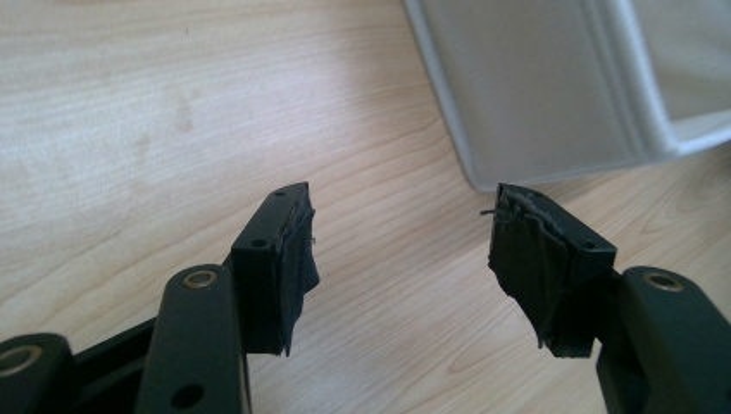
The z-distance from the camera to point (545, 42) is 0.142 m.
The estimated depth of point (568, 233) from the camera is 0.077 m.
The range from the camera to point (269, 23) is 0.175 m.
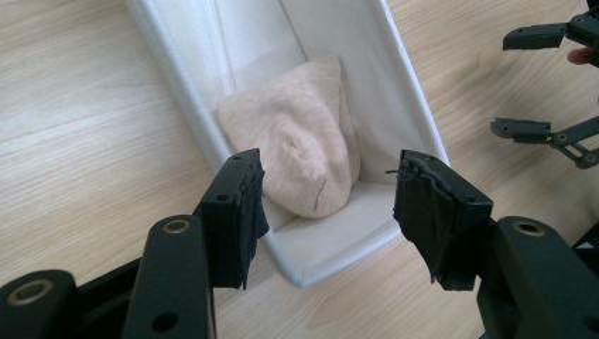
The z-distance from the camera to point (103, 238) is 0.195 m.
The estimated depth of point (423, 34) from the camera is 0.286 m.
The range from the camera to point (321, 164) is 0.190 m.
